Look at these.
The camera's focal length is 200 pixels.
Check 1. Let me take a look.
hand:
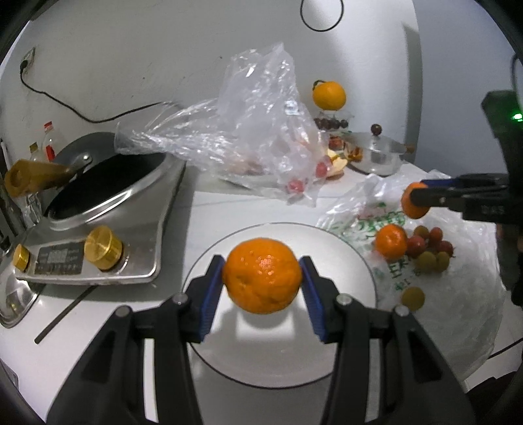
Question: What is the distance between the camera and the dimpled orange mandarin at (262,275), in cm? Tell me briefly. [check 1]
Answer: It's roughly 9.4 centimeters from the lens.

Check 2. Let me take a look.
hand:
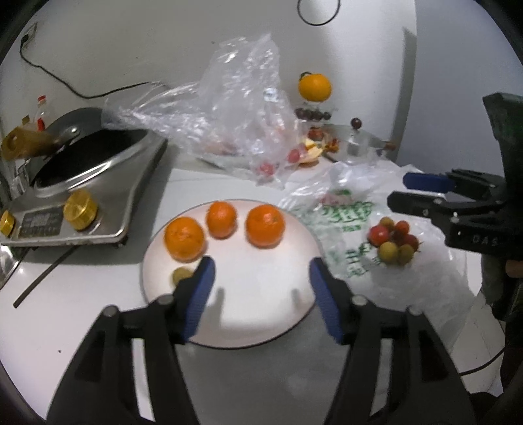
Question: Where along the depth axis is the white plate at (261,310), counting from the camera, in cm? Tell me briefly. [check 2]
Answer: Maybe 16.4 centimeters.

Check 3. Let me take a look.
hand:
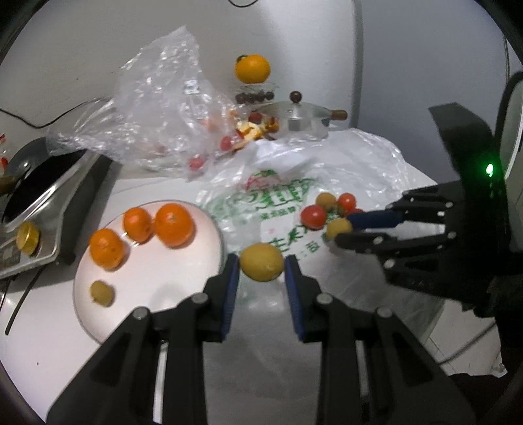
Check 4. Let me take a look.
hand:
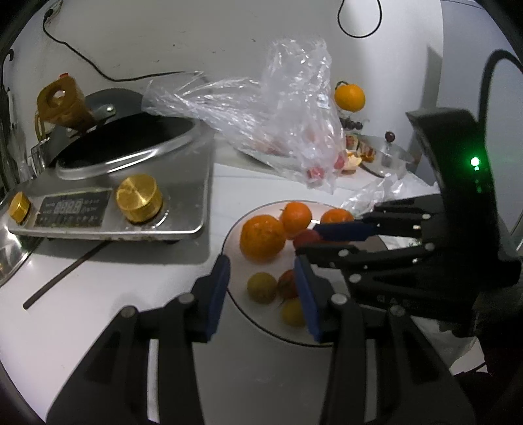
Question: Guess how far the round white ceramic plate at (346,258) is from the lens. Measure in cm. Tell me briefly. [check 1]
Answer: 19.0 centimeters.

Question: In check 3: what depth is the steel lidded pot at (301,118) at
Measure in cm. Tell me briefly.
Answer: Approximately 36.4 centimeters.

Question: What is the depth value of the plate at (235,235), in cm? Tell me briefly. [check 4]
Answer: That's 19.7 centimeters.

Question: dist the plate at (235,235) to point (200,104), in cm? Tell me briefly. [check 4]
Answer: They're about 26.2 centimeters apart.

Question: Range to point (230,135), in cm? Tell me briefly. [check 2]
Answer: It's 32.5 centimeters away.

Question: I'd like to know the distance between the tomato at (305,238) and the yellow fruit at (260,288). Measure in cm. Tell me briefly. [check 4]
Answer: approx 5.8 centimeters

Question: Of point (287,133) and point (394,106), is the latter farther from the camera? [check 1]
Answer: yes

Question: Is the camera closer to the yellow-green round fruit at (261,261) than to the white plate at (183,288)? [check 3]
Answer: yes

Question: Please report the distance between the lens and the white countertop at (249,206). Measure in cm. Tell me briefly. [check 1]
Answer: 33.5 centimeters, roughly.

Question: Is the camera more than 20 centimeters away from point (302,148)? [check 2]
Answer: yes

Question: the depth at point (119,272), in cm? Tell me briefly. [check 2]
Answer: Somewhere near 18.7 centimeters.

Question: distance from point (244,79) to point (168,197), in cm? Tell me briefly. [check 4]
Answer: Best guess: 34.9 centimeters.

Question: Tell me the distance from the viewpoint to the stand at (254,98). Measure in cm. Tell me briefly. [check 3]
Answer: 49.9 centimeters from the camera.

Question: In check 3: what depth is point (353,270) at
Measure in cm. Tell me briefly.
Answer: That's 18.0 centimeters.

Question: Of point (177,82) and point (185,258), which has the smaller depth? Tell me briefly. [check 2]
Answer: Point (185,258) is nearer.

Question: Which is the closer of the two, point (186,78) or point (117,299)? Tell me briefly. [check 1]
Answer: That would be point (117,299).

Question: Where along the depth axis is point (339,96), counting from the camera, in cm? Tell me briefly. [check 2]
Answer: Maybe 61.6 centimeters.

